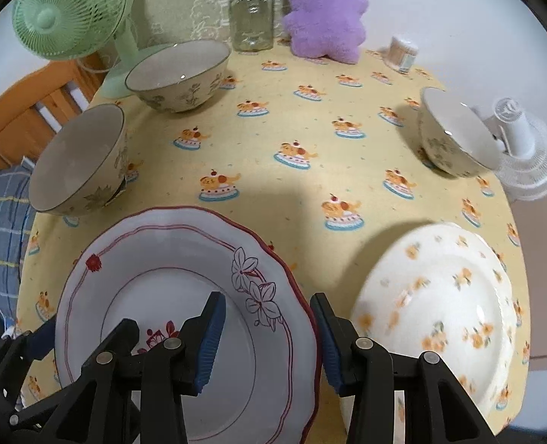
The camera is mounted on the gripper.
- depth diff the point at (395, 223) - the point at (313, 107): -2.4 inches
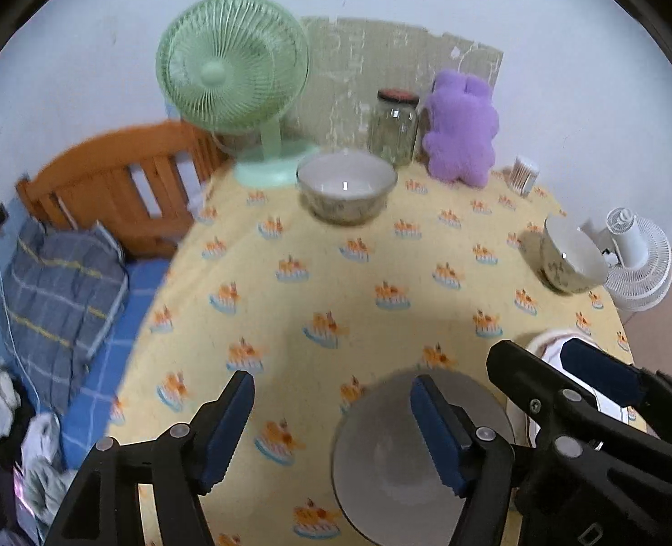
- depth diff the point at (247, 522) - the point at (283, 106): -6.6 inches
